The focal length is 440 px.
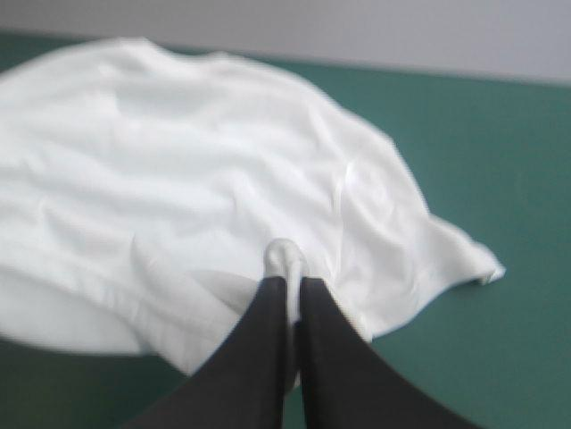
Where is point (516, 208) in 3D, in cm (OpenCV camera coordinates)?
(21.5, 1.4, 41.4)

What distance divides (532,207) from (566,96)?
143mm

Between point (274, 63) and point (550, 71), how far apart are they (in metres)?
0.306

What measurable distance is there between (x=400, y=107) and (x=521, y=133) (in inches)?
4.83

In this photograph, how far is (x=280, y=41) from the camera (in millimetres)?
536

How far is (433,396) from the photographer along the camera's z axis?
0.354 meters

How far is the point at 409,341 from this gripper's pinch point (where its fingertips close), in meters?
0.280

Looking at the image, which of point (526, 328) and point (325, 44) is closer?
point (526, 328)

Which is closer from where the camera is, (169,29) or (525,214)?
(525,214)

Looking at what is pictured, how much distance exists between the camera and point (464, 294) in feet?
1.249

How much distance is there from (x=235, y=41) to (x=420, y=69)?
0.222 m

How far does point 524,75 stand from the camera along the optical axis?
1.592ft

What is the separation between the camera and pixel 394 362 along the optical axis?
362mm

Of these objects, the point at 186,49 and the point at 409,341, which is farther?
the point at 186,49

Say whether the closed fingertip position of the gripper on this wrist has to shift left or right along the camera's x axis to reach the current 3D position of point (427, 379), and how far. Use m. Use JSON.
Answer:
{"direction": "right", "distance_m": 0.112}

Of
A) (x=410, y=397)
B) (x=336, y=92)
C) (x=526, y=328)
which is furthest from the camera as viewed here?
(x=336, y=92)

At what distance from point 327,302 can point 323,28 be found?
1.616 ft

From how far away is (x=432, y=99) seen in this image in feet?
1.572

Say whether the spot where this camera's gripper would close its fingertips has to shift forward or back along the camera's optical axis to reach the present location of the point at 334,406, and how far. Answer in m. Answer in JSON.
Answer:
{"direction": "back", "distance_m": 0.058}

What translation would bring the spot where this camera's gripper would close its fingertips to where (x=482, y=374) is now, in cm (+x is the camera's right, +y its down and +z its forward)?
(15.4, 11.1, 22.9)

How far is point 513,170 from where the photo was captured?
17.04 inches

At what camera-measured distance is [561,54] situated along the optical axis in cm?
49.3

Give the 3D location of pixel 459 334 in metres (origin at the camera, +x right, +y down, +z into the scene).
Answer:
(0.144, 0.116, 0.366)

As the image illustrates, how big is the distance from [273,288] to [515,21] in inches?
21.22

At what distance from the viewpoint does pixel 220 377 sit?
2.90 inches

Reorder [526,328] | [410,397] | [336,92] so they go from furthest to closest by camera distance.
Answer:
[336,92] → [526,328] → [410,397]

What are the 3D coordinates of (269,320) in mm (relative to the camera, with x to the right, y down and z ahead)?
(-3, 27, 94)
